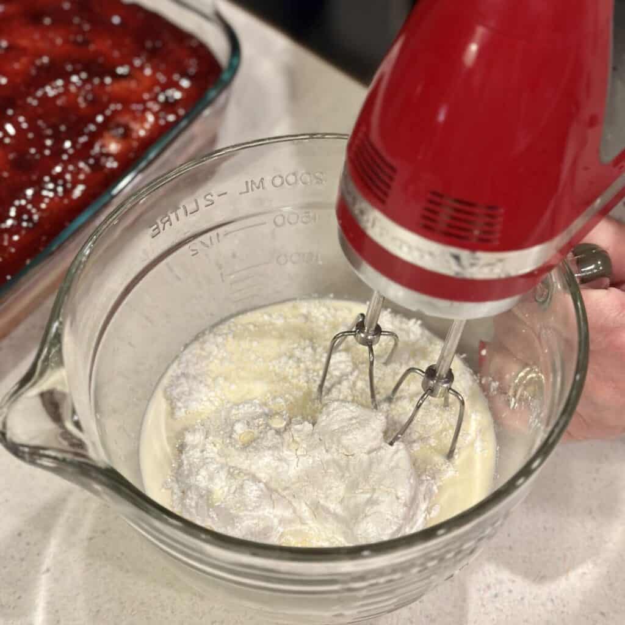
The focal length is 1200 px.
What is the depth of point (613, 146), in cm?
54.7
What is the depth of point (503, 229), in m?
0.53
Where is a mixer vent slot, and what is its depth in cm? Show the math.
Pixel: (461, 218)
Edge pixels: (421, 210), (500, 228)
Span in pixels = √((500 - 421)² + (228 - 210)²) = 81 px
Actual span ≈ 3.6 cm
Depth = focal length · actual span / span in pixels = 1200 · 3.6 / 81 = 53.3 cm
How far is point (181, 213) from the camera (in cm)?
74.9
